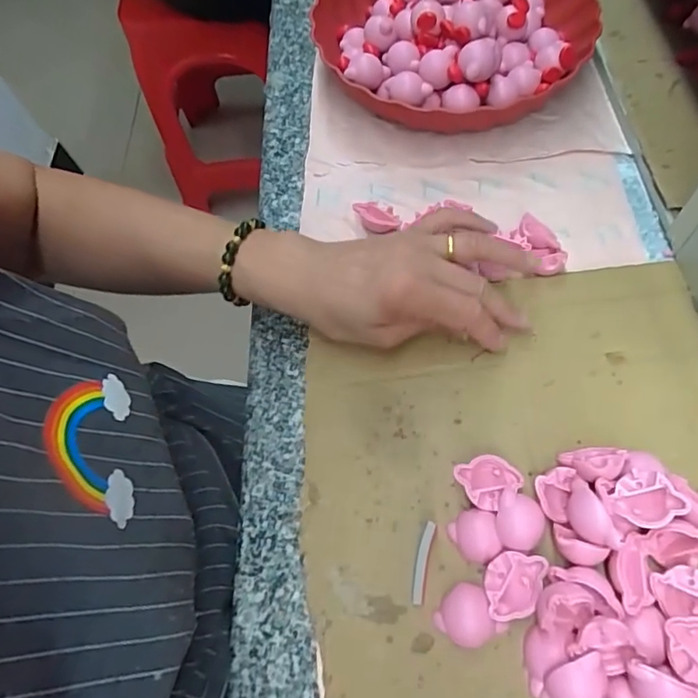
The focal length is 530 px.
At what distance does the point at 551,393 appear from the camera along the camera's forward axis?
32.7cm

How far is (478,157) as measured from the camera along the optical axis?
0.42m

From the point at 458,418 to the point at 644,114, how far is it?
0.31 metres

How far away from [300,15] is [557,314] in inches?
16.40

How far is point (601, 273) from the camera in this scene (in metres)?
0.36

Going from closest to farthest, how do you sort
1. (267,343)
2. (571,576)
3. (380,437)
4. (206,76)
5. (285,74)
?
(571,576) → (380,437) → (267,343) → (285,74) → (206,76)

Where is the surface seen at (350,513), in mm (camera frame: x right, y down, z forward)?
(3, 92, 319)

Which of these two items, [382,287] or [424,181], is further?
[424,181]

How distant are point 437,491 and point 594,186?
265 millimetres

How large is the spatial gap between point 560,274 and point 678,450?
134 mm

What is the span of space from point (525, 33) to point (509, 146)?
0.403ft

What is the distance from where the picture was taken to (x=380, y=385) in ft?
1.14

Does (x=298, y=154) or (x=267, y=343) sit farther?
(x=298, y=154)

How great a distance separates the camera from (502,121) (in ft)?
1.35

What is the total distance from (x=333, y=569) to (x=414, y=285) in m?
0.16

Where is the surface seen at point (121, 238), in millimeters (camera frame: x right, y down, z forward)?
(-145, -73, 353)

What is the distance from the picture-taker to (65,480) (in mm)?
224

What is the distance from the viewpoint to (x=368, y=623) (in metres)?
0.30

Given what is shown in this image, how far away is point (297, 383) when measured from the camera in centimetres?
35.8

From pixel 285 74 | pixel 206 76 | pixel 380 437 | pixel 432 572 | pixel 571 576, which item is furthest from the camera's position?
pixel 206 76

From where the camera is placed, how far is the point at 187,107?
154.8 centimetres

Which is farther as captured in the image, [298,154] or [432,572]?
[298,154]

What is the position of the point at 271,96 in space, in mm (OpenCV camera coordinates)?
(-70, -234, 475)
